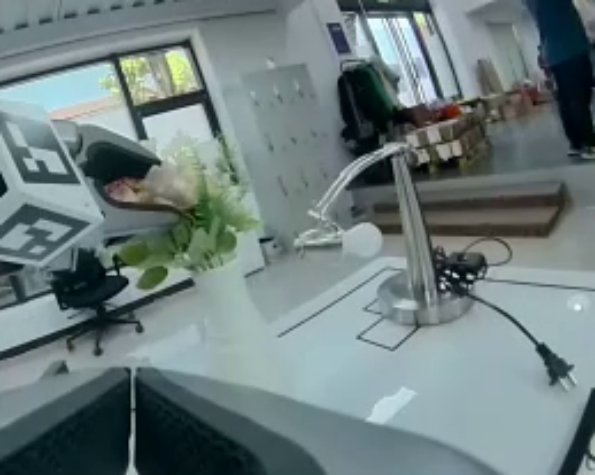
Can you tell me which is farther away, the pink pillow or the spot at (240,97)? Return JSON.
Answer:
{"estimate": null}
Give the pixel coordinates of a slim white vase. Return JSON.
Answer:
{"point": [233, 315]}
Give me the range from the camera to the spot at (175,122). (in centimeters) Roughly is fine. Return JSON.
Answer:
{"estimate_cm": 325}
